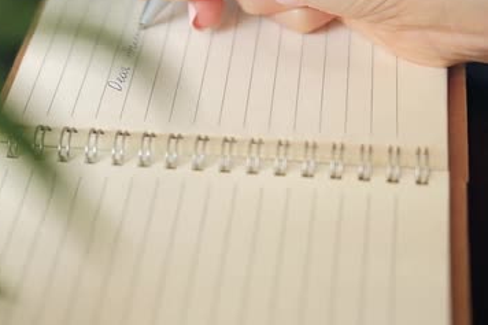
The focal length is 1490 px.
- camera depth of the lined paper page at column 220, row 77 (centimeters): 49
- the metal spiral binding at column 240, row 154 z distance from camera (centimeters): 46
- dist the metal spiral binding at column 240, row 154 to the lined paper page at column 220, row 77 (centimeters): 4
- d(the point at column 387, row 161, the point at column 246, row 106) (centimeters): 5
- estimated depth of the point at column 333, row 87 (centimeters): 48
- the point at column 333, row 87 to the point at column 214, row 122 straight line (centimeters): 4
